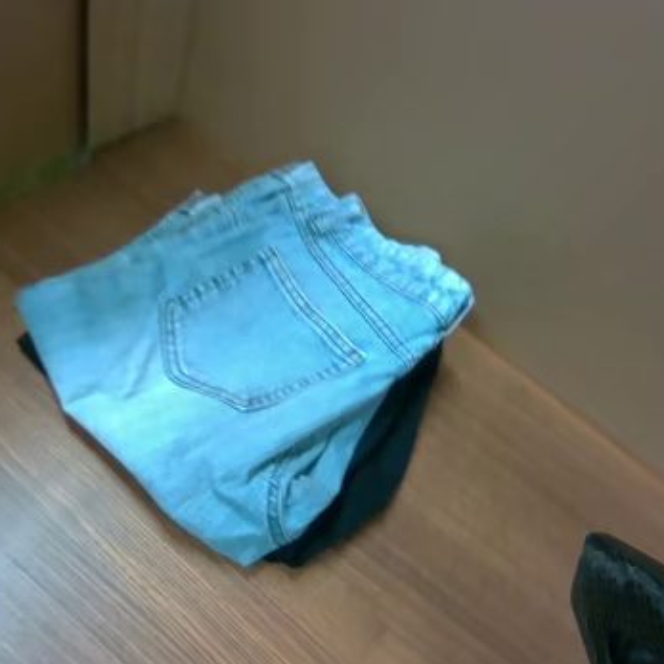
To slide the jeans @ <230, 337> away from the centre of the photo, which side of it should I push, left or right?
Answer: right
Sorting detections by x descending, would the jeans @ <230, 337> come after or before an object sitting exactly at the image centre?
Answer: after
